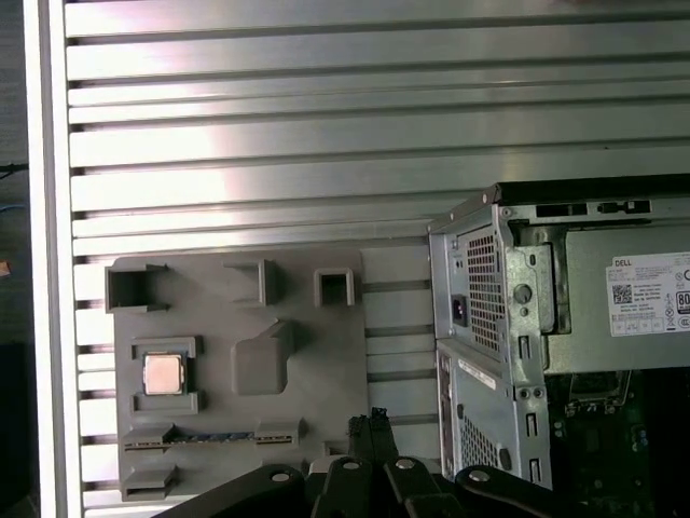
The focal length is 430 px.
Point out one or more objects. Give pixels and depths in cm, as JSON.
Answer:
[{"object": "cpu", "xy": [164, 373], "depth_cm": 35.8}]

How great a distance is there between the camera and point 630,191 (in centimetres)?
21.8

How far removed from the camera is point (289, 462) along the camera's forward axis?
1.215 feet

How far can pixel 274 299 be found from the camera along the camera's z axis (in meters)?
0.374

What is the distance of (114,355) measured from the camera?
371 millimetres

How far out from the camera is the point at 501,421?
0.746ft

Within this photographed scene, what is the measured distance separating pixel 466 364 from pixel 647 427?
21.2cm

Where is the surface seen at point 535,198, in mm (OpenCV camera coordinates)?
(97, -34, 217)

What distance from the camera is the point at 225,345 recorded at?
373 millimetres

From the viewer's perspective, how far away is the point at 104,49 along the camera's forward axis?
388mm

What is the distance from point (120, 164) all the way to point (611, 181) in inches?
15.13

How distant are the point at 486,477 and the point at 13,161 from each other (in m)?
1.569

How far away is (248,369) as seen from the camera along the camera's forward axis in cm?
23.4

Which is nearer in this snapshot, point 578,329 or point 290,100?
point 578,329

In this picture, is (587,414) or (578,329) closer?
(578,329)

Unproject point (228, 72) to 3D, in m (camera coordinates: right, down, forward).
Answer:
(-0.108, -0.176, 0.391)

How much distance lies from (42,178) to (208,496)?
1.315 ft

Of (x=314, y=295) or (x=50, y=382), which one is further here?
(x=50, y=382)
